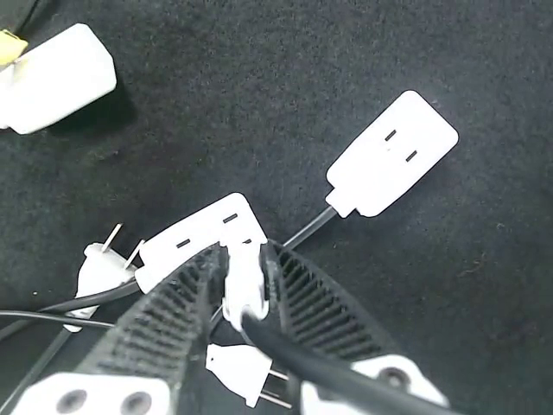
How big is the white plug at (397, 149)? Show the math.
Real size: about 5.5 cm
Endpoints: (335, 209), (436, 112)
Size in pixels = sqrt((436 - 335)^2 + (209 - 112)^2) = 140 px
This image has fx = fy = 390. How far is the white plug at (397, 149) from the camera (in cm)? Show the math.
Distance = focal length * real size / size in pixels = 390 * 5.5 / 140 = 15.3 cm
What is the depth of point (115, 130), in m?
0.183
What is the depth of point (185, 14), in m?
0.186
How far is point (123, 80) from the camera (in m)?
0.185
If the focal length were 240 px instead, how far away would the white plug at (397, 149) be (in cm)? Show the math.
Distance = focal length * real size / size in pixels = 240 * 5.5 / 140 = 9.4 cm
